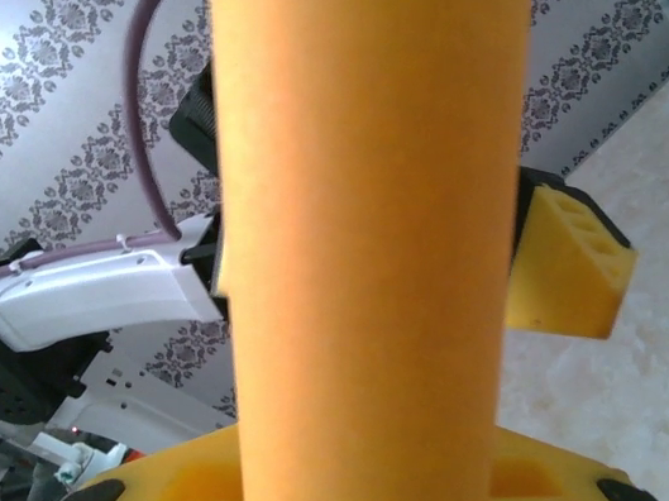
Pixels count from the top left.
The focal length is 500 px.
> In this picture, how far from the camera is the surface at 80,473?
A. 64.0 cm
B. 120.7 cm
A. 64.0 cm
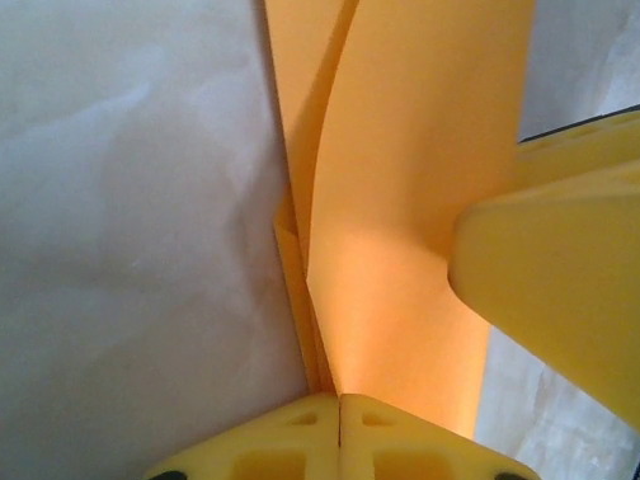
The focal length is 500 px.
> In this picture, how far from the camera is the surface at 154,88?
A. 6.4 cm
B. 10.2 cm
A. 6.4 cm
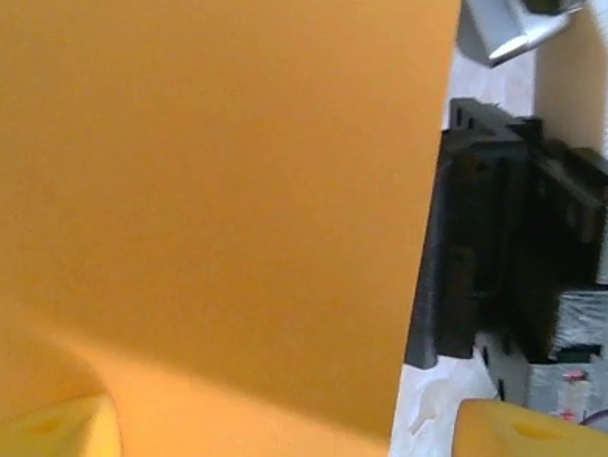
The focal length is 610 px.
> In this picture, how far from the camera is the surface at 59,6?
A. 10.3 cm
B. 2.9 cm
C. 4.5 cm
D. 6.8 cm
D. 6.8 cm
